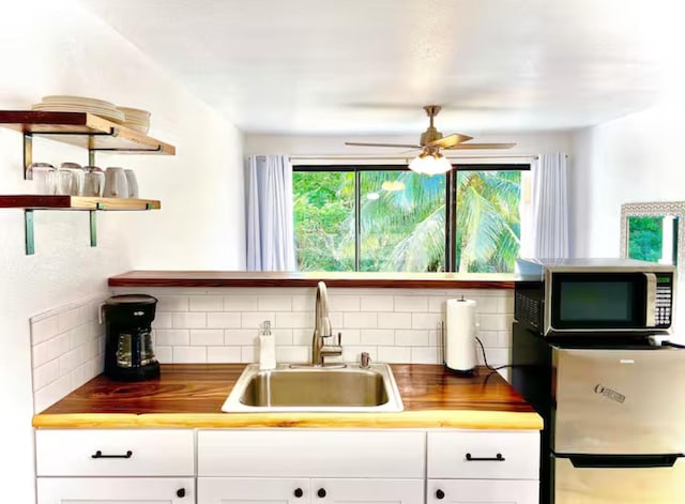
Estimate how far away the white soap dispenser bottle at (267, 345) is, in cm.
205.1
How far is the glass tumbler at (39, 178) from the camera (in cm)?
154.5
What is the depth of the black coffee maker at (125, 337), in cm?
194.7
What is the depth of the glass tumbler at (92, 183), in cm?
164.2
